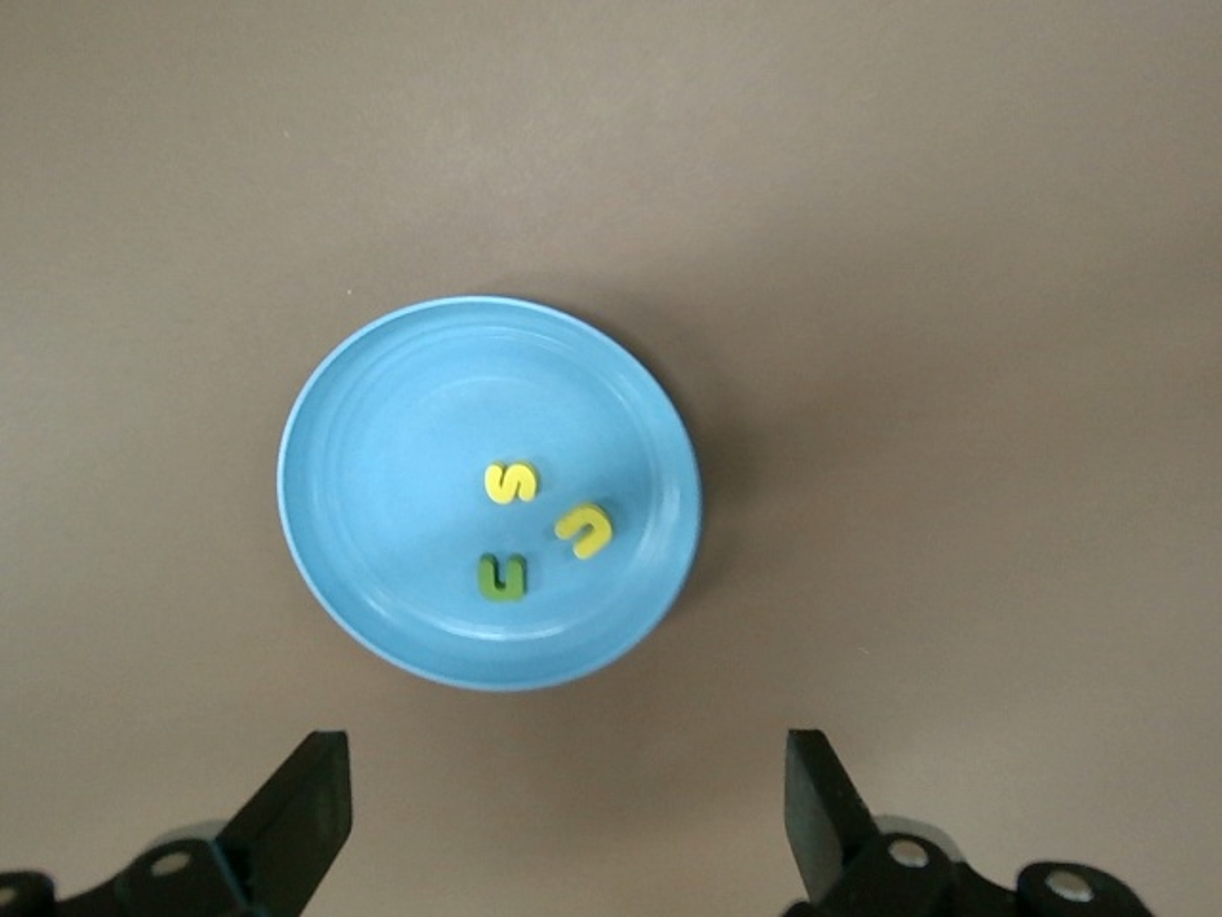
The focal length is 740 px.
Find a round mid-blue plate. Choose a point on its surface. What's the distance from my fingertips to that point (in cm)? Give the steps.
Where the fingertips would meet: at (570, 746), depth ≈ 16.4 cm
Round mid-blue plate: at (447, 390), depth ≈ 34.9 cm
Forward = object depth − fingertip depth = 34.9 − 16.4 = 18.5 cm
Right of the fingertips ≈ -6.9 cm
Down from the fingertips ≈ -9.8 cm
Straight-line distance = √(forward² + right² + down²) = √(18.5² + (-6.9)² + (-9.8)²) = 22.0 cm
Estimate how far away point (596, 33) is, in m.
0.305
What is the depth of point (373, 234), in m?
0.331
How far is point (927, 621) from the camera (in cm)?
39.2
